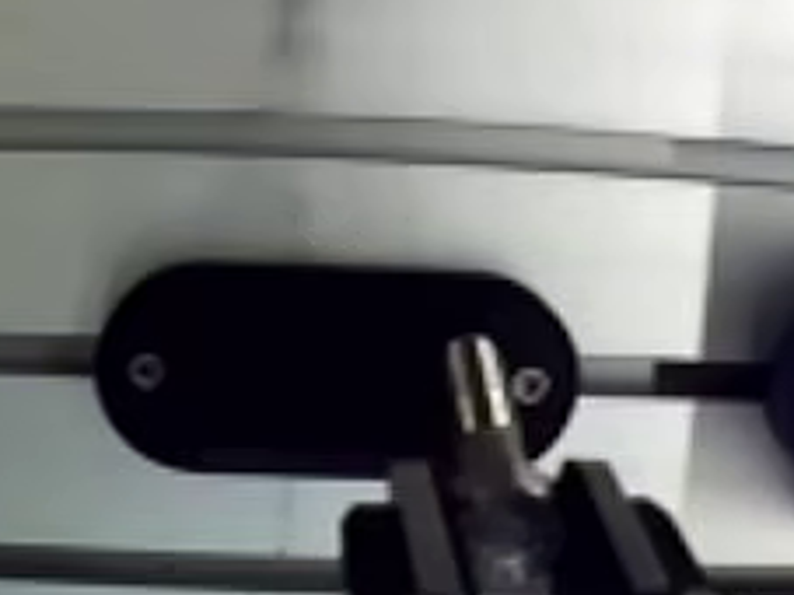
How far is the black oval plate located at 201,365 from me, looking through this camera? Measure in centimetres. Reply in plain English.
From where the picture was taken, the black oval plate located at 201,365 is about 28.2cm away.
